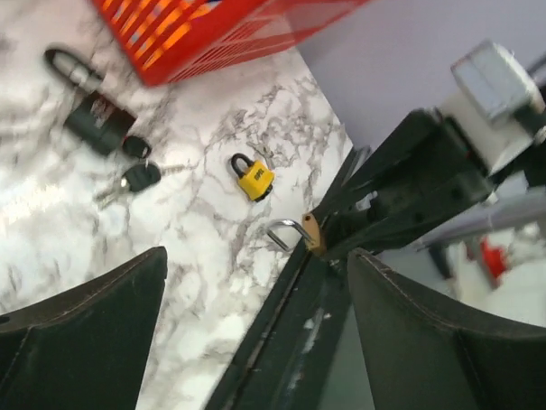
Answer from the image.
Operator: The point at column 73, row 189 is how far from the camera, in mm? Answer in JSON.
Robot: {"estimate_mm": 324}
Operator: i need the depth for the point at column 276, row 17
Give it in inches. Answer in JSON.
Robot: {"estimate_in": 14.0}
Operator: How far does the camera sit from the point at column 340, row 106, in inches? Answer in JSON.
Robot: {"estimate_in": 33.7}
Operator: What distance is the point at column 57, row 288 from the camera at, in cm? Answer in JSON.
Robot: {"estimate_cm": 28.7}
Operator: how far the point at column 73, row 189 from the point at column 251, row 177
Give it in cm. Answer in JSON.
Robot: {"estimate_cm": 21.7}
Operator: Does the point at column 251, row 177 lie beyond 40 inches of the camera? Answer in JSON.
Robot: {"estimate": false}
